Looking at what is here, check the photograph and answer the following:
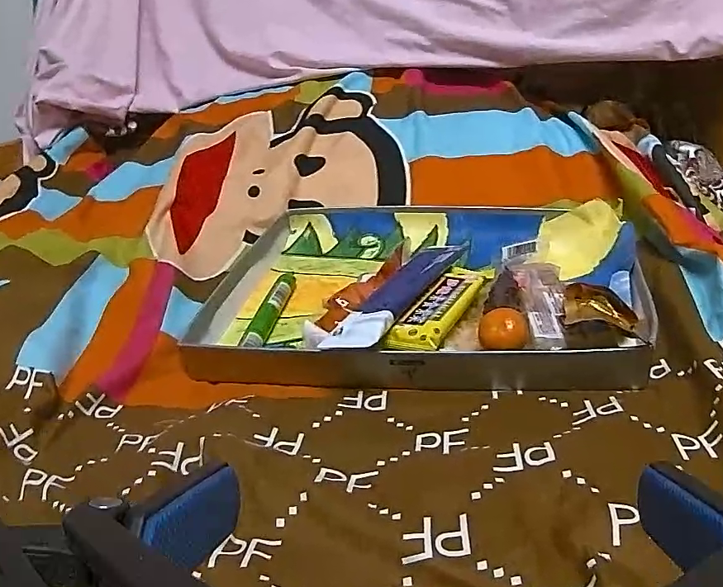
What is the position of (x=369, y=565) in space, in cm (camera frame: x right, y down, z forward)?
(0.1, 12.4, 26.2)

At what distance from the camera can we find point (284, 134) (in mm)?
759

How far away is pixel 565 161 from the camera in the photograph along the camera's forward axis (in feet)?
2.218

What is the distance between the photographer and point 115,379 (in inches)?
17.32

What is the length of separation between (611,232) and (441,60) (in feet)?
1.294

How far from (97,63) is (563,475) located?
0.949m

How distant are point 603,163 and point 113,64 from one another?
779mm

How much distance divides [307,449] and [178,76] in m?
0.782

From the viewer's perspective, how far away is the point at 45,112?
873mm

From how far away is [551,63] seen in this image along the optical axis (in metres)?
0.833

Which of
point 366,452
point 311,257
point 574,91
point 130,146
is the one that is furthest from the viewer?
point 130,146

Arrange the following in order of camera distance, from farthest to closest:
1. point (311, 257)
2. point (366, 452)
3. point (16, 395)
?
point (311, 257)
point (16, 395)
point (366, 452)

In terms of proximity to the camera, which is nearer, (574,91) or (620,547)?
(620,547)

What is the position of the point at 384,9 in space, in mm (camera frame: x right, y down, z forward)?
(25, -413, 831)

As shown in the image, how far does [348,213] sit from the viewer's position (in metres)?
0.647

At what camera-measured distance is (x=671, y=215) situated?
1.693ft

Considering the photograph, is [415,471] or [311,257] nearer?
[415,471]

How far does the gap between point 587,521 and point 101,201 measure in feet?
2.229

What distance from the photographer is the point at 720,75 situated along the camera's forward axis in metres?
0.759

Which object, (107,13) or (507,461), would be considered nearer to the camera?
(507,461)

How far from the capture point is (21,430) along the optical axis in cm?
36.8

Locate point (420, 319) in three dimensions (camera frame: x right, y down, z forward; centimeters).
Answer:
(4.1, 1.8, 42.9)

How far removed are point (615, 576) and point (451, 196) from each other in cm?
50.0
